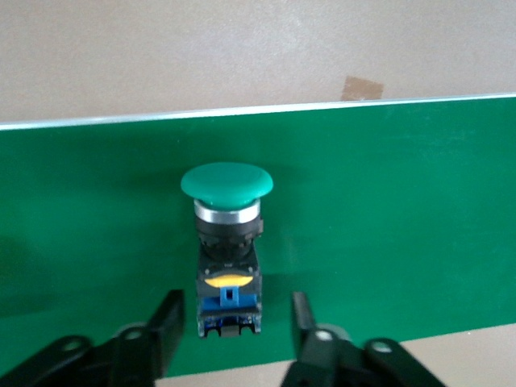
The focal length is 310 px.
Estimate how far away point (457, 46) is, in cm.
21.7
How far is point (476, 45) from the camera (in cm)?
21.9
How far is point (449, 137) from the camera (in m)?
0.16
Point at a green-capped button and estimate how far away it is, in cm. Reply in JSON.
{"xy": [226, 243], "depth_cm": 13.2}
